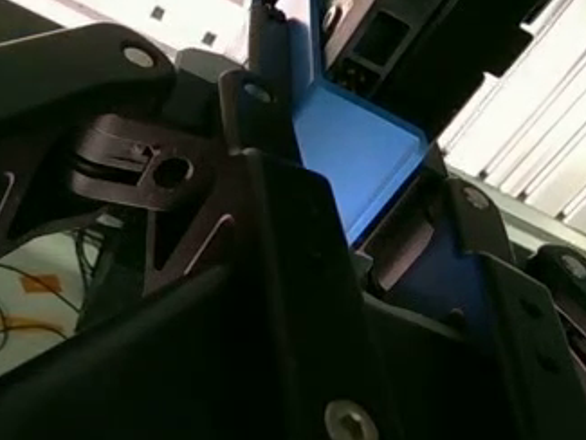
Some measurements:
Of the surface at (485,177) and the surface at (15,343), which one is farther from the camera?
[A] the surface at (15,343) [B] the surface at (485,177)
[A]

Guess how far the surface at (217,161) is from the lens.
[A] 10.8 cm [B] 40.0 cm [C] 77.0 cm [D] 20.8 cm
[A]

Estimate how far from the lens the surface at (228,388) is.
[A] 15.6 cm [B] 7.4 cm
[B]

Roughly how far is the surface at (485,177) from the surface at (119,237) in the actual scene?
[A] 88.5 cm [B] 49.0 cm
[A]

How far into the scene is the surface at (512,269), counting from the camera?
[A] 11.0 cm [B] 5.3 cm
[A]

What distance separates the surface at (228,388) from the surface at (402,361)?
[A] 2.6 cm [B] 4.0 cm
[A]

